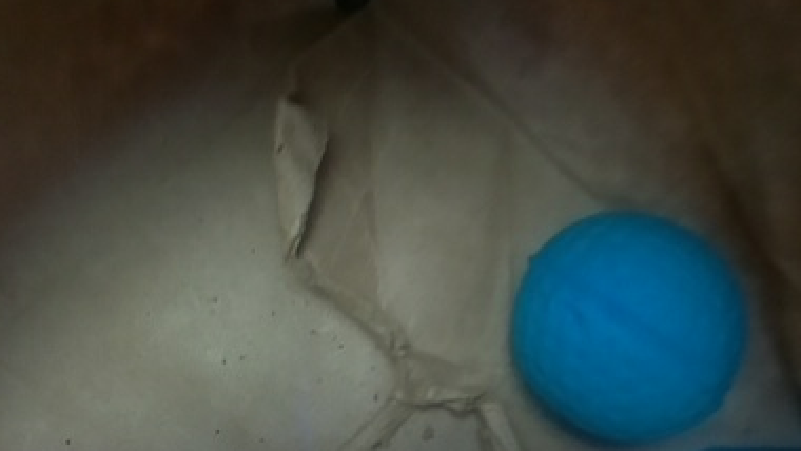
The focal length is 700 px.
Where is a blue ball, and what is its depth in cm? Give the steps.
Position in the image: (631, 310)
Opposite edges: (513, 327), (745, 327)
Apparent span = 745 - 513 = 232 px
Actual span ~ 4.1 cm
Distance from the camera = focal length * actual span / apparent span = 700 * 4.1 / 232 = 12.4 cm
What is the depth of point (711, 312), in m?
0.12
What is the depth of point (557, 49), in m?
0.14
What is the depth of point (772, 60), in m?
0.10
